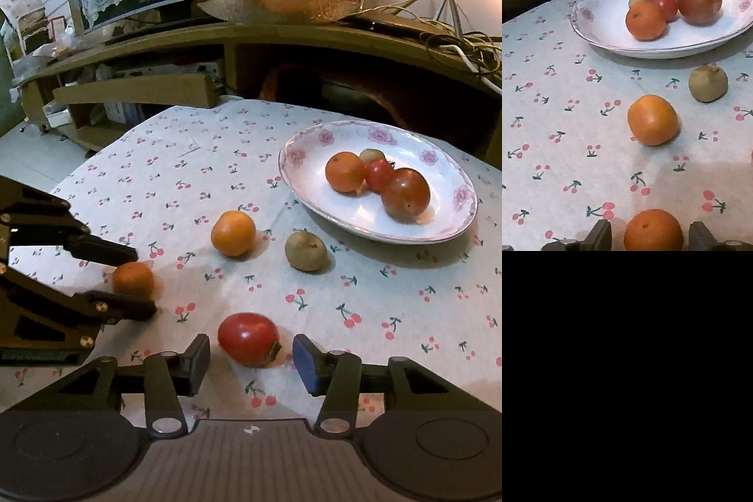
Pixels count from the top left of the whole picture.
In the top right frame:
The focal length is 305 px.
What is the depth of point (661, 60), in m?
0.256
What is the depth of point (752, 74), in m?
0.236
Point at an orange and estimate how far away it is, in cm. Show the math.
Position in the image: (654, 238)
Edge pixels: (623, 241), (683, 236)
Span in pixels = sqrt((683 - 623)^2 + (241 - 236)^2) = 60 px
Real span ≈ 3.0 cm
Distance from the camera = focal length * real span / span in pixels = 305 * 3.0 / 60 = 15.2 cm
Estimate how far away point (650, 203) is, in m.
0.183
